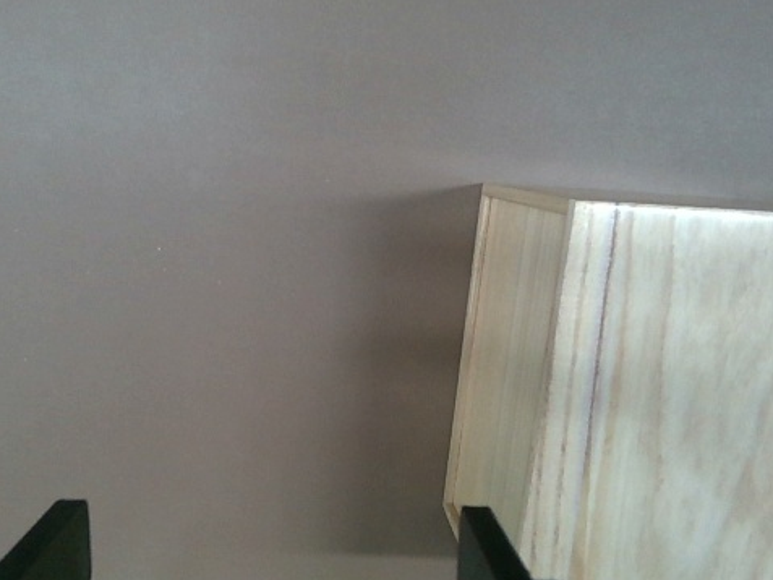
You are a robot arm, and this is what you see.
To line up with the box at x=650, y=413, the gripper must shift right.
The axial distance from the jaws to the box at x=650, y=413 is 10.5 in.
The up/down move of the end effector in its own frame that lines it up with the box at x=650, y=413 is 1.4 in down.
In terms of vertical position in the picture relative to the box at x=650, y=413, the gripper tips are further down.
